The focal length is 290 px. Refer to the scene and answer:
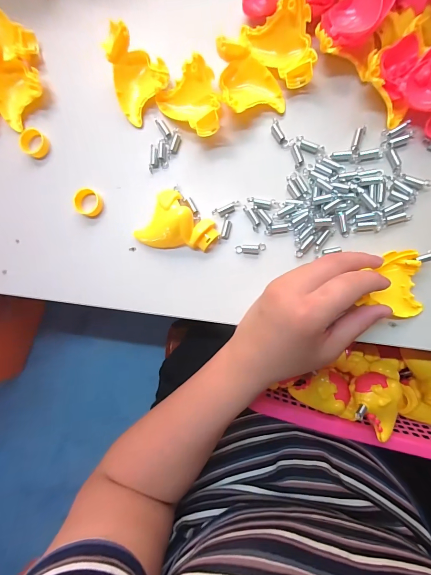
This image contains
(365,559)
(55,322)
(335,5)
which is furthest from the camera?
(55,322)

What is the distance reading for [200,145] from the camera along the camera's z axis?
0.28m

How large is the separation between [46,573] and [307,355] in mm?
244

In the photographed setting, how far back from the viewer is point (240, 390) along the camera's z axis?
0.24 meters

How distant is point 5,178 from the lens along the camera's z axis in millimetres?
294

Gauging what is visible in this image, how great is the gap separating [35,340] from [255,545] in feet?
3.71

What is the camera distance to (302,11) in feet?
0.80

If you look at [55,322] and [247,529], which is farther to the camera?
[55,322]

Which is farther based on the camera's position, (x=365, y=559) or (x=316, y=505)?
(x=316, y=505)

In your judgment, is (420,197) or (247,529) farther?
(420,197)

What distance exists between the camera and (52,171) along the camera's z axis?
0.970 ft

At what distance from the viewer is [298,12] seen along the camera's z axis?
0.24 m

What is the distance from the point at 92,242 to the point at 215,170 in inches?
5.58

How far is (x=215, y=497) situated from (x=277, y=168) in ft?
1.19

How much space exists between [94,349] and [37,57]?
1.16 m

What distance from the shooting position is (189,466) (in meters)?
0.29

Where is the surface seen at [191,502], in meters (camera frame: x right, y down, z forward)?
(-0.028, 0.247, 0.329)

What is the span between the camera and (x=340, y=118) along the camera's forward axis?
0.864 feet

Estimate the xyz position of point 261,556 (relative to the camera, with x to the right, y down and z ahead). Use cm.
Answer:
(3.3, 18.8, 20.0)

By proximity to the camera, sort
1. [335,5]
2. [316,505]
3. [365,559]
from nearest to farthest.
1. [365,559]
2. [335,5]
3. [316,505]

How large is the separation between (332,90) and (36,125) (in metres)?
0.29

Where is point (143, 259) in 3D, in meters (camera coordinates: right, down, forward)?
(-0.072, -0.028, 0.285)

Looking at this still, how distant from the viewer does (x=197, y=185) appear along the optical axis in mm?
277
